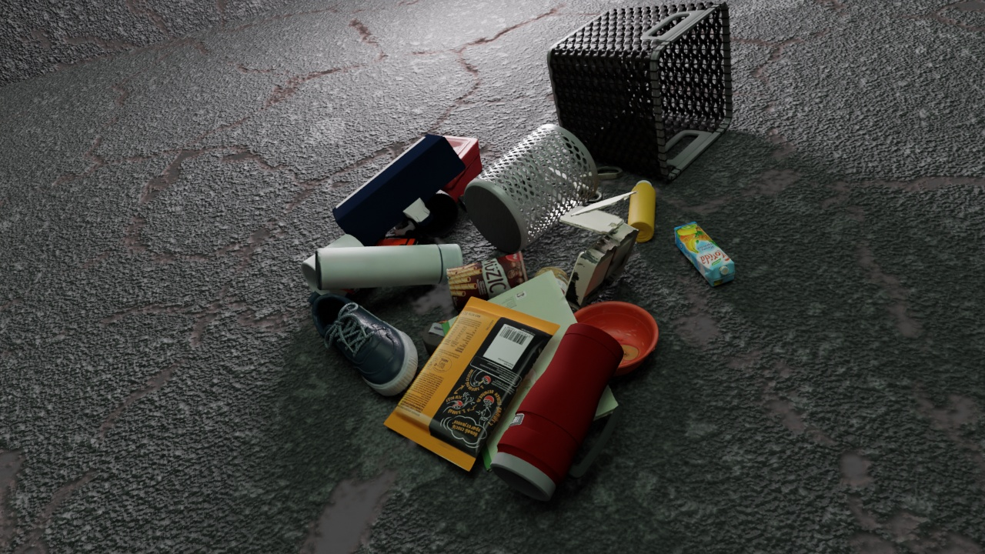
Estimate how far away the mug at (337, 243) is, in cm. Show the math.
Opposite edges: (309, 289), (363, 245)
Physical span parallel to the image plane ~ 11.8 cm
Apparent span = sqrt((363 - 309)**2 + (289 - 245)**2) = 70 px
Focal length ~ 710 px
Distance from the camera = focal length * physical span / apparent span = 710 * 11.8 / 70 = 119.7 cm
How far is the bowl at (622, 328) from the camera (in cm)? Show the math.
Opposite edges: (592, 304), (637, 367)
Physical span parallel to the image plane ~ 10.7 cm
Apparent span = sqrt((637 - 592)**2 + (367 - 304)**2) = 77 px
Distance from the camera = focal length * physical span / apparent span = 710 * 10.7 / 77 = 98.7 cm
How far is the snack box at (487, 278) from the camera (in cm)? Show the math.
Opposite edges: (449, 291), (526, 270)
Physical span parallel to the image plane ~ 12.4 cm
Apparent span = sqrt((526 - 449)**2 + (291 - 270)**2) = 80 px
Distance from the camera = focal length * physical span / apparent span = 710 * 12.4 / 80 = 110.0 cm
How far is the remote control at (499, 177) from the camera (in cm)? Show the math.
Opposite edges: (467, 182), (533, 194)
Physical span parallel to the image plane ~ 12.9 cm
Apparent span = sqrt((533 - 467)**2 + (194 - 182)**2) = 67 px
Distance from the camera = focal length * physical span / apparent span = 710 * 12.9 / 67 = 136.7 cm
